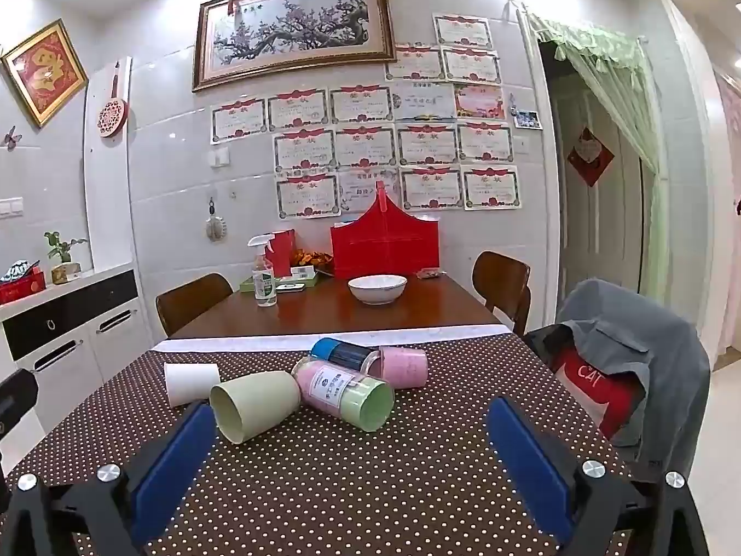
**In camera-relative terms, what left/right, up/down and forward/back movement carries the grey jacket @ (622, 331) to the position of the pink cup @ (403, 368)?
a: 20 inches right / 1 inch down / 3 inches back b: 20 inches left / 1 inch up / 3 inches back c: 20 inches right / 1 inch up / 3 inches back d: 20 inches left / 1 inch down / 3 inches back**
d: 20 inches left / 1 inch down / 3 inches back

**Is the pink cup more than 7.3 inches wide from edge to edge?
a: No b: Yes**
a: No

